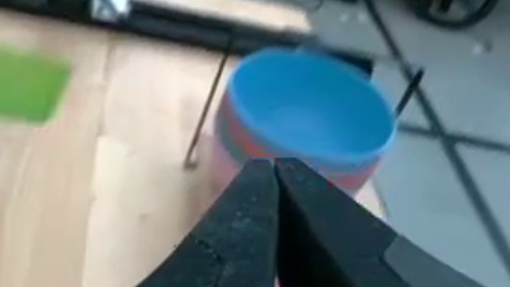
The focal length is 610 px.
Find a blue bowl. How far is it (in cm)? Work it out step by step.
Position in the image: (312, 111)
Edges: (230, 87), (393, 128)
Apparent span = √((393 − 230)² + (128 − 87)²) = 168 px
Actual span ≈ 14.6 cm
Depth = focal length × actual span / apparent span = 610 × 14.6 / 168 = 53.0 cm
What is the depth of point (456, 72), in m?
2.953
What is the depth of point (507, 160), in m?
2.446
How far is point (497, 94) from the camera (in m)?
2.867
